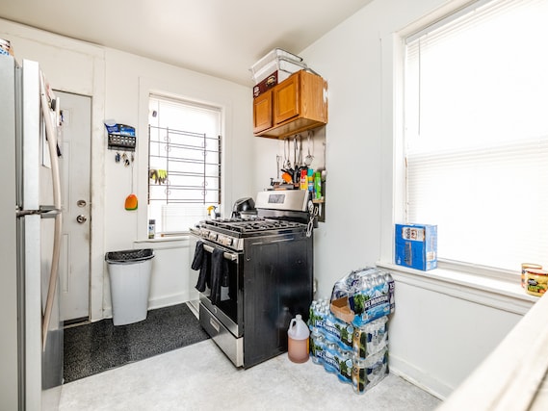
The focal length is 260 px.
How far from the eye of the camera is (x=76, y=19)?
2360 millimetres

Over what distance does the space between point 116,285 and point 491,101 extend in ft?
10.9

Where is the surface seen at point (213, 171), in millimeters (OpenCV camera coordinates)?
(-802, -451, 3510)

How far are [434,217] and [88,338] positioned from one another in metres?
3.04

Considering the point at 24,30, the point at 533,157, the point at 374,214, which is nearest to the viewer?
the point at 533,157

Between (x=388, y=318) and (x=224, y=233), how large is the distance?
138 cm

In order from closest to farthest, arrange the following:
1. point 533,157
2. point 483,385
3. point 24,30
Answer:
point 483,385, point 533,157, point 24,30

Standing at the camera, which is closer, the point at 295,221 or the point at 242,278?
the point at 242,278

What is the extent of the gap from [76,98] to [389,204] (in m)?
3.09

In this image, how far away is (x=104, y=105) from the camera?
2.76 m

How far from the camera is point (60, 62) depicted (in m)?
2.58

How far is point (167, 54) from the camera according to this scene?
2.87 meters

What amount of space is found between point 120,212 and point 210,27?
2.05 metres

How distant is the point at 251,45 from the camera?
2626mm

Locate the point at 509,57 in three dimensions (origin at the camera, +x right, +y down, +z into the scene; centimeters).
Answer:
(134, -84, 142)

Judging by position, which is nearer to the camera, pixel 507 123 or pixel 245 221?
pixel 507 123

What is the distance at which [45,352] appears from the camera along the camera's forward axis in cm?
114

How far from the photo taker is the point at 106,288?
2.80m

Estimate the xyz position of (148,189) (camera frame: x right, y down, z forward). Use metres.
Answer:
(-1.44, -0.19, 3.07)

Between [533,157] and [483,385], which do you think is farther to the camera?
[533,157]

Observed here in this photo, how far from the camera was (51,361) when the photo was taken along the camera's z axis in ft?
4.27

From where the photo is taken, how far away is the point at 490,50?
58.9 inches

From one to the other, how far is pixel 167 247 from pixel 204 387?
1729 millimetres
